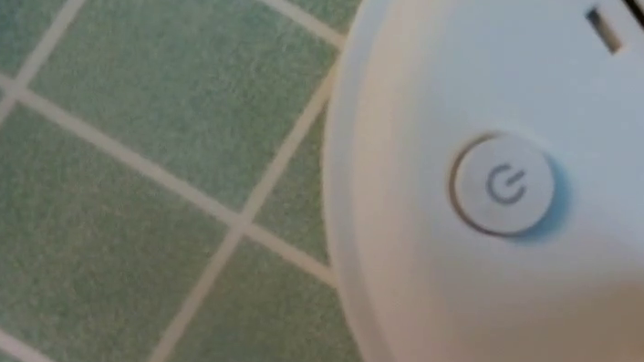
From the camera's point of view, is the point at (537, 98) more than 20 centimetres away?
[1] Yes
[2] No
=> [2]
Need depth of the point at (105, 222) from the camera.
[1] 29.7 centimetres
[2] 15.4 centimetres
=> [2]
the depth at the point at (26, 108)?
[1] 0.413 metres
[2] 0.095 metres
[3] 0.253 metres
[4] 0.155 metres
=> [4]
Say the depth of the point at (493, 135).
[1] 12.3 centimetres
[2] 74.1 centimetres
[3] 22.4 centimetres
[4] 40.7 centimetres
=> [1]
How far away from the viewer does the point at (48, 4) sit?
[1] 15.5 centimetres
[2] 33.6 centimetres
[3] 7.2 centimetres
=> [1]
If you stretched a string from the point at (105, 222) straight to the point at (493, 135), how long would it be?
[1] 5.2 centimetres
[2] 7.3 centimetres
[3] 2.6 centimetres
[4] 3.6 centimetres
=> [2]
